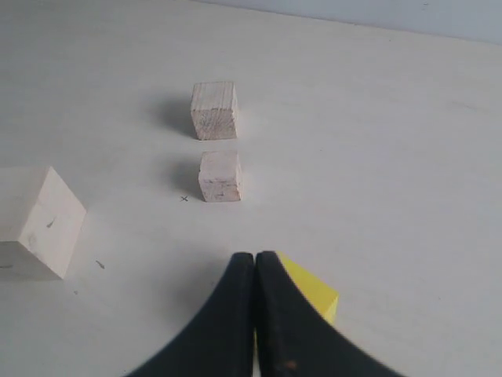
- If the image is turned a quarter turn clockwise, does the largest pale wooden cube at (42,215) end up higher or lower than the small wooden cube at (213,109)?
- Higher.
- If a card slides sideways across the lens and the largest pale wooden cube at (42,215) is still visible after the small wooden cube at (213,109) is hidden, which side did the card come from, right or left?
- Right.
